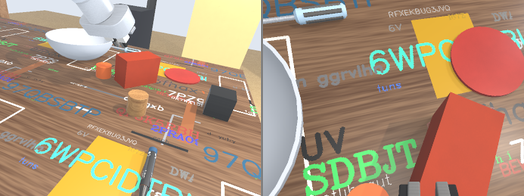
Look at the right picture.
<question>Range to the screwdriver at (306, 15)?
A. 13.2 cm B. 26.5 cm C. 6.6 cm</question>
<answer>B</answer>
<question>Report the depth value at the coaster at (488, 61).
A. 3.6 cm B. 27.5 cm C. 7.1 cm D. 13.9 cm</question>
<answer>B</answer>
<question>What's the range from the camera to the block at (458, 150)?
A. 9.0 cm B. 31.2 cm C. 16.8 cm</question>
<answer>C</answer>
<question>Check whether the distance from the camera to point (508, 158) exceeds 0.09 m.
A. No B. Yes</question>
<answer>B</answer>
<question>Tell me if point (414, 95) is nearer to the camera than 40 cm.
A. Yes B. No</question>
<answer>A</answer>
